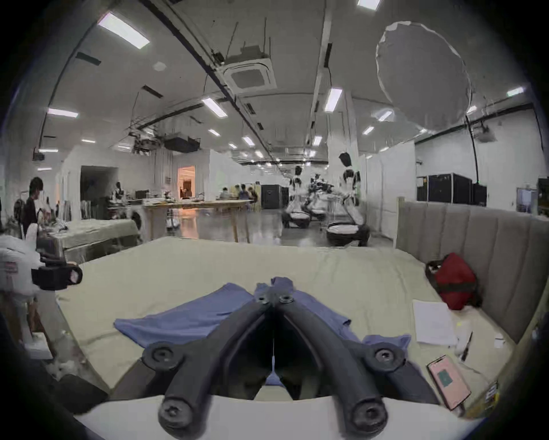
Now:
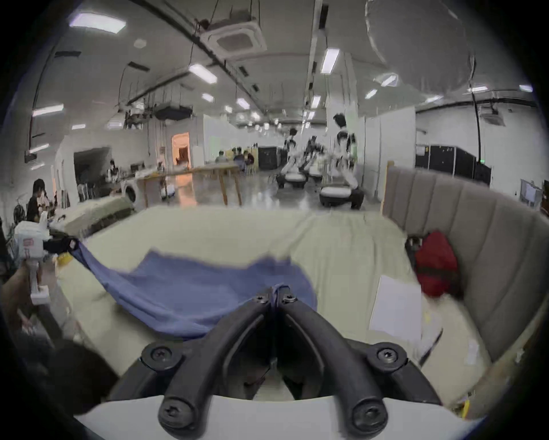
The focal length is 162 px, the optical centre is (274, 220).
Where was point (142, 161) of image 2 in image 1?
[148, 189]
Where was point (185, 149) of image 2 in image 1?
[189, 182]
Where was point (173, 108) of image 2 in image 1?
[182, 139]
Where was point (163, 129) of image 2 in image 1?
[170, 159]
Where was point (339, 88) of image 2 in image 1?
[340, 127]
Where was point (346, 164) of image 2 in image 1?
[352, 202]
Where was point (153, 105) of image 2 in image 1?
[163, 134]
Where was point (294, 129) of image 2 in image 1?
[299, 167]
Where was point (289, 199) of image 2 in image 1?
[294, 238]
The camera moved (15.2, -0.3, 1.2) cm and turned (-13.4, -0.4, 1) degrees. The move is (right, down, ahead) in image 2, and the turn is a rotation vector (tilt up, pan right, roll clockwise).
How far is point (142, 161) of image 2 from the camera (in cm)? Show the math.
Match in image 1: (148, 189)
Lens distortion: too large to triangulate
Depth by eye ~ 569.9 cm
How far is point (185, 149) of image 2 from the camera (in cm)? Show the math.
Match in image 1: (189, 182)
Lens distortion: too large to triangulate
Depth by eye ~ 648.5 cm
